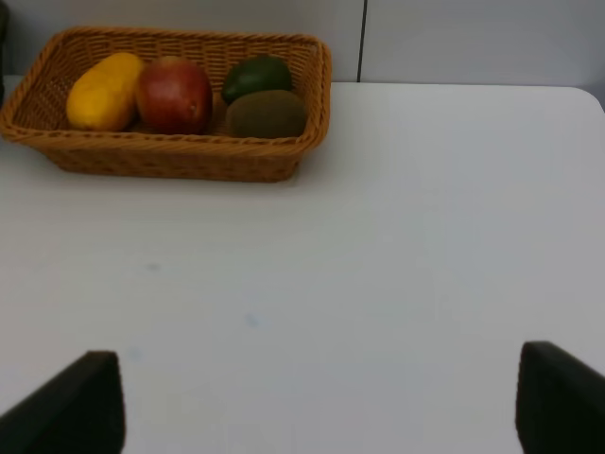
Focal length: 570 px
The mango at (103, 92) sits 550 mm from the camera.
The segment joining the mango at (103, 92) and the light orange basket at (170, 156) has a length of 104 mm.
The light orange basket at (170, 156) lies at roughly 514 mm from the camera.
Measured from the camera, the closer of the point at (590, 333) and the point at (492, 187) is the point at (590, 333).
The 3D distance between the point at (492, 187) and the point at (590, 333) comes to 169 mm.
